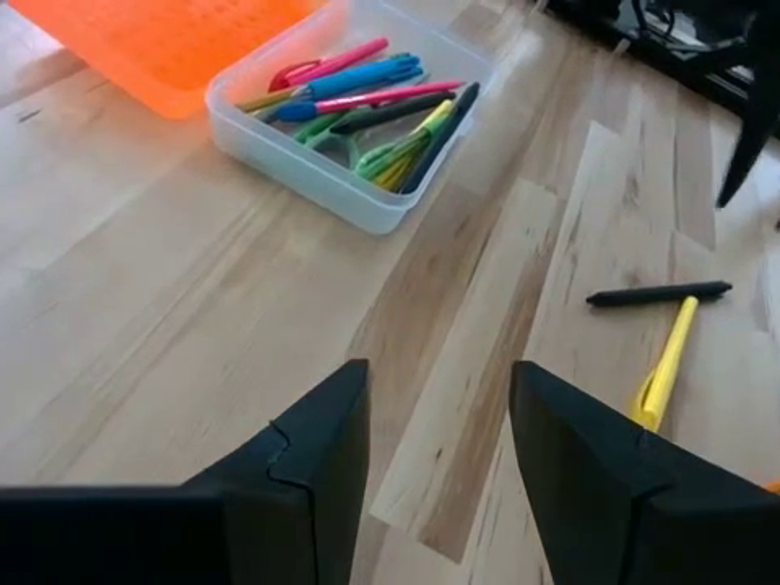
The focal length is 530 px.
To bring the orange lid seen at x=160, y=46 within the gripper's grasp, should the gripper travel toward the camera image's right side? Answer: no
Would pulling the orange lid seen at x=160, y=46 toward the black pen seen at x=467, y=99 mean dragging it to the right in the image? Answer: yes
